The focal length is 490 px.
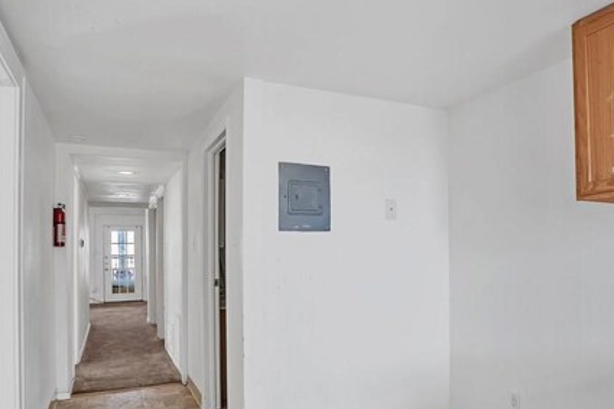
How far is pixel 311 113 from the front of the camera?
312 centimetres

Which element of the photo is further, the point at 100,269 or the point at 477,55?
the point at 100,269

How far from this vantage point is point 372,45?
2465 mm

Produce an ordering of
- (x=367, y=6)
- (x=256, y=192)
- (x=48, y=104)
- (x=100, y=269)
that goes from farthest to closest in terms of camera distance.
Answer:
1. (x=100, y=269)
2. (x=48, y=104)
3. (x=256, y=192)
4. (x=367, y=6)

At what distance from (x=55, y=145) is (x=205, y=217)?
1.68m

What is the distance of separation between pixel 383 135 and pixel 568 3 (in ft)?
4.82

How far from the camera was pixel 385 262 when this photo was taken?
3.22 metres

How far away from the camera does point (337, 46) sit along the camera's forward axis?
2.49 metres

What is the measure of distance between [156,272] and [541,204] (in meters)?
6.77

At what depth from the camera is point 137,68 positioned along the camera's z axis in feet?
9.38

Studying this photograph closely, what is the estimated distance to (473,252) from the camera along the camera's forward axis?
125 inches

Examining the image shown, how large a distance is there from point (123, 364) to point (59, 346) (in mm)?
1384

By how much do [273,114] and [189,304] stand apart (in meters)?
2.42

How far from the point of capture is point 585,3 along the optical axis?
1.99m

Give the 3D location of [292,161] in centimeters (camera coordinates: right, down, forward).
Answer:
(-8, -26, 304)

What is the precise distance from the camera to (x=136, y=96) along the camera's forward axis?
3.35 meters

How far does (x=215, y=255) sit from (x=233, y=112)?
132cm

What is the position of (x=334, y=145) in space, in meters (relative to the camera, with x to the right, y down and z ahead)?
(0.18, -0.37, 3.16)

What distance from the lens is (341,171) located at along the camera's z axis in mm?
3165

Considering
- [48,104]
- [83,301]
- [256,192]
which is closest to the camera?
[256,192]

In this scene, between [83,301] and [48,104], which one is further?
[83,301]

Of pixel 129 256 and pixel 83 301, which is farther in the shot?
pixel 129 256

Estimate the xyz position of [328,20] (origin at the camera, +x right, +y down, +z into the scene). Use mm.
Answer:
(102, -794, 2227)
